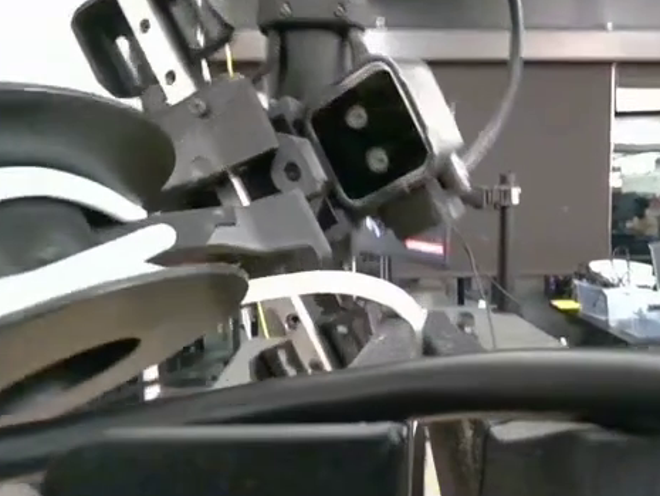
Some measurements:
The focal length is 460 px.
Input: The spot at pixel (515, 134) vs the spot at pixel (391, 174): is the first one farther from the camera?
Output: yes
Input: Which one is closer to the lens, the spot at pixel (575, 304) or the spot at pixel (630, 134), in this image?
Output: the spot at pixel (575, 304)
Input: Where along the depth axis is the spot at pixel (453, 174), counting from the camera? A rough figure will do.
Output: 0.2 m
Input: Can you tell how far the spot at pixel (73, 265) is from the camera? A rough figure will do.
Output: 0.1 m
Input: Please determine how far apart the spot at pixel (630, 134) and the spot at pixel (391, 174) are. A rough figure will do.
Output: 3.8 m
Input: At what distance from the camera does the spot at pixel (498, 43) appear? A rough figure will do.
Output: 3.0 m
